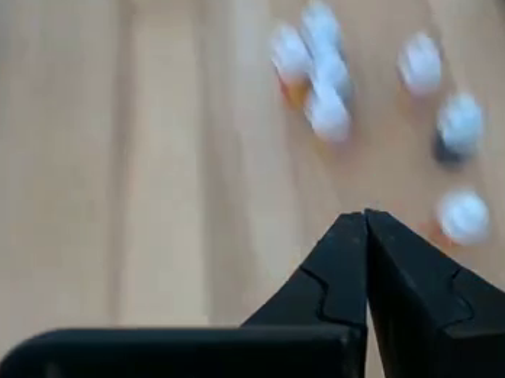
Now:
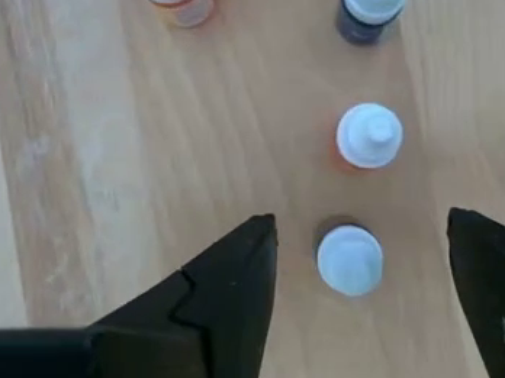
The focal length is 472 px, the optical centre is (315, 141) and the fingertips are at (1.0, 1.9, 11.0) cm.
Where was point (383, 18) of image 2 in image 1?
[466, 149]
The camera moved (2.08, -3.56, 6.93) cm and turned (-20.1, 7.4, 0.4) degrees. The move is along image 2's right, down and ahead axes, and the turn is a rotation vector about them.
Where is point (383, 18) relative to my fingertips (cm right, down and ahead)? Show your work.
In image 1: (466, 149)
Lens distortion: small
With the camera's turn undone = (466, 149) rotated by (20.1, -7.4, -0.4) degrees = (407, -21)
Shift in y = -21 - 18 = -39 px
Pixels from centre = -21 - 141 = -162 px
Depth = (focal length * move down - pixels from centre * move ahead) / shift = (472 * (-3.56) - (-162) * 6.93) / (-39) = (-1680.32 - (-1122.66)) / (-39) = -557.66 / (-39) = 14.3 cm
Right of the camera = (x - centre x) * depth / focal length = (383 - 315) * 14.3 / 472 = 2.1 cm
Down from the camera = (y - centre y) * depth / focal length = (18 - 141) * 14.3 / 472 = -3.7 cm
Offset = (right, down, depth) - fingertips = (2.1, -3.7, 14.3) - (1.0, 1.9, 11.0) = (1.1, -5.6, 3.3) cm
Is that point where the fingertips would close? no
